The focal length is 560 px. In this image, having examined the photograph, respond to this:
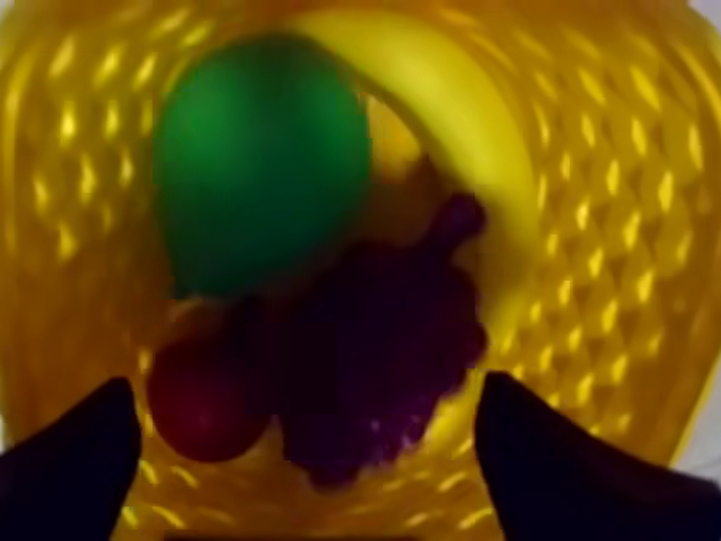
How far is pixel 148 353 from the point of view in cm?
18.3

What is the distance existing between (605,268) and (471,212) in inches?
1.96

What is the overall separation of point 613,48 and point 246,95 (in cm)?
10.1

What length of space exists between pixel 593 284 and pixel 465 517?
10.9 centimetres

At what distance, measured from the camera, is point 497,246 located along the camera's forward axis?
18.7 centimetres

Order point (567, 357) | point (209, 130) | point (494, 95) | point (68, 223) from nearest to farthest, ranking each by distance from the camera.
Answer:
point (68, 223)
point (209, 130)
point (494, 95)
point (567, 357)

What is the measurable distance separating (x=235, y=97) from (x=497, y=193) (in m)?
0.088

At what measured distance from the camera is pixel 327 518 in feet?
0.738

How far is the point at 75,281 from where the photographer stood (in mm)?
130

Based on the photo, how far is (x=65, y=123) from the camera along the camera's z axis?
11.0cm

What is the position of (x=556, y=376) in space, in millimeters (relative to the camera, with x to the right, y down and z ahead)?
(73, 39, 197)

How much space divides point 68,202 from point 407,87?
4.00 inches

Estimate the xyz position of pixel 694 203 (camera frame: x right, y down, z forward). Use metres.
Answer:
(0.096, -0.019, 0.140)

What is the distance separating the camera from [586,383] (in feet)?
0.600

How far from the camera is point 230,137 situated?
0.479 feet

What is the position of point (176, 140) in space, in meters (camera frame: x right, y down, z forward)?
(-0.051, -0.036, 0.147)

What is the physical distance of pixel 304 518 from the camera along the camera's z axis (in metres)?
0.223

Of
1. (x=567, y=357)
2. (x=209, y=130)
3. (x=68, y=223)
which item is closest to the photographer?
(x=68, y=223)

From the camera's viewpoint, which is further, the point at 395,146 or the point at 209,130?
the point at 395,146

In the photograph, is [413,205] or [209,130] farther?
[413,205]

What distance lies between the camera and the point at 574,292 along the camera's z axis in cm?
18.8

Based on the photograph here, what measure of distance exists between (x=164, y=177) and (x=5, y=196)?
0.062 meters

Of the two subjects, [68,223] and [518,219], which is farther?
[518,219]
